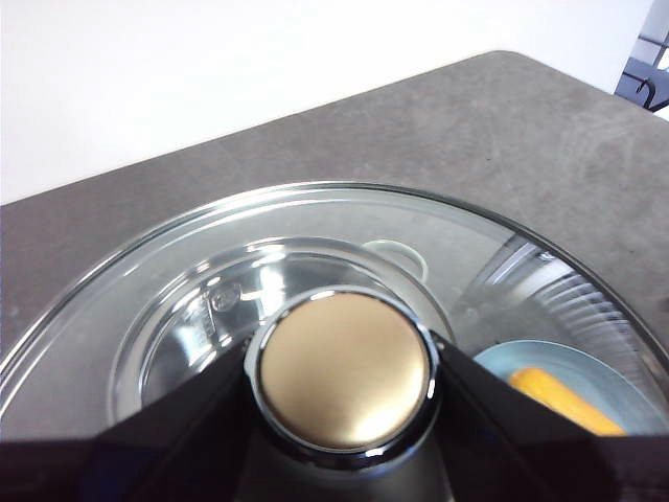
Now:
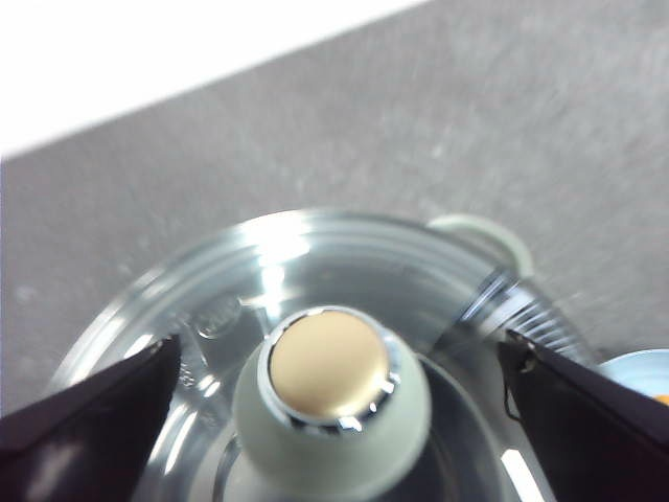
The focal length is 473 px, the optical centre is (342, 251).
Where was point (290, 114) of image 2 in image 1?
[283, 165]
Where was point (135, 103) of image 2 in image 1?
[163, 151]
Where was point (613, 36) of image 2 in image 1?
[543, 115]
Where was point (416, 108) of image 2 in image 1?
[381, 165]
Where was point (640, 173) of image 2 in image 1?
[544, 220]
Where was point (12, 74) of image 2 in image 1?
[73, 126]
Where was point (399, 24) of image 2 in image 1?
[375, 100]
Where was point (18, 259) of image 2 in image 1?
[69, 262]
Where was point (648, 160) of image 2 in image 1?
[552, 211]
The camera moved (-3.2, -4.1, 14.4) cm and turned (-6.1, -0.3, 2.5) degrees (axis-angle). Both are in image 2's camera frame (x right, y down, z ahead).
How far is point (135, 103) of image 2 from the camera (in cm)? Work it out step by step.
In image 1: (163, 151)
Lens distortion: small
Corrected for the turn = (163, 151) rotated by (6.1, 0.3, -2.5) degrees = (155, 105)
Disparity in x = 155 - 135 = 20 px
Pixels from centre = 155 - 342 = -187 px
Depth = (focal length * move right - pixels from centre * move ahead) / disparity = (473 * (-3.2) - (-187) * 14.4) / 20 = (-1513.6 - (-2692.8)) / 20 = 1179.2 / 20 = 59.0 cm
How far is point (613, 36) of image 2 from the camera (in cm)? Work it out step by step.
In image 1: (543, 115)
Lens distortion: small
Corrected for the turn = (543, 115) rotated by (6.1, 0.3, -2.5) degrees = (546, 49)
Disparity in x = 546 - 613 = -67 px
Pixels from centre = 546 - 342 = 204 px
Depth = (focal length * move right - pixels from centre * move ahead) / disparity = (473 * (-3.2) - 204 * 14.4) / (-67) = (-1513.6 - 2937.6) / (-67) = -4451.2 / (-67) = 66.4 cm
